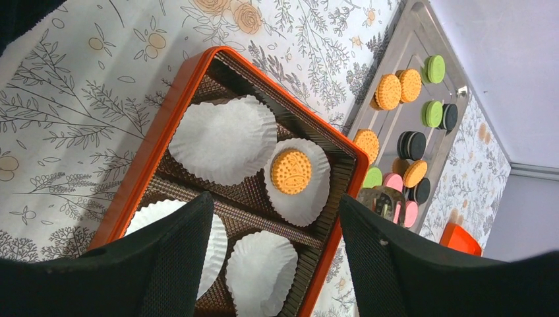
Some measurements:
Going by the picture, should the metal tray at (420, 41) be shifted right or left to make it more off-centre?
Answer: right
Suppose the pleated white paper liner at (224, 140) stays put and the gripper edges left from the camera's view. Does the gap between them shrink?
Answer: yes
